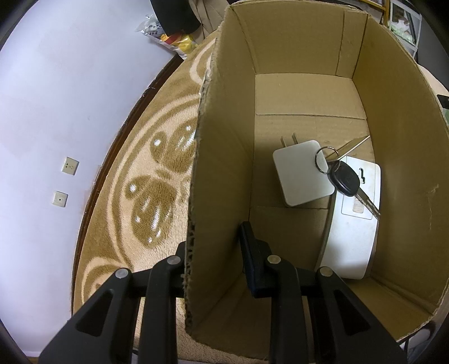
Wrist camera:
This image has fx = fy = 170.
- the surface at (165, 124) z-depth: 25 centimeters
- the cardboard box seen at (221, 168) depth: 9 centimeters
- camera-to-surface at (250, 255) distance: 8 centimeters
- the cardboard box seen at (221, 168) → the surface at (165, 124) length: 20 centimeters
